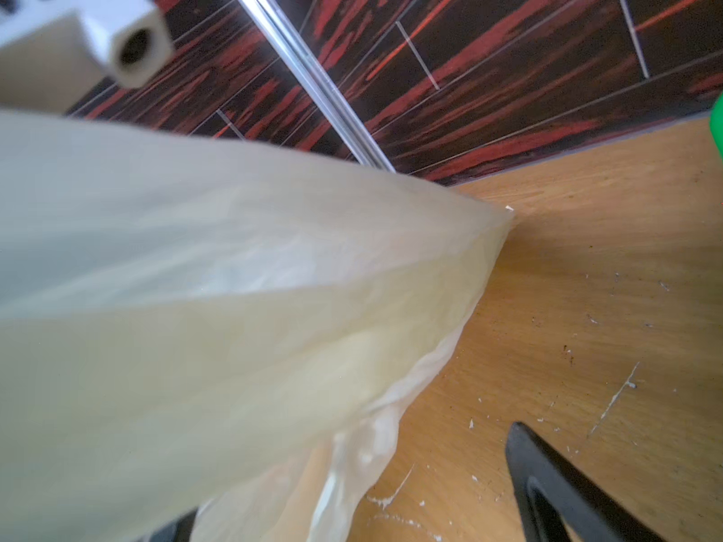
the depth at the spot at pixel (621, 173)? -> approximately 13.0 in
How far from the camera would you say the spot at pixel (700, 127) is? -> approximately 11.9 in
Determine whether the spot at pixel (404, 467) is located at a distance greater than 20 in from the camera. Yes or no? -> no
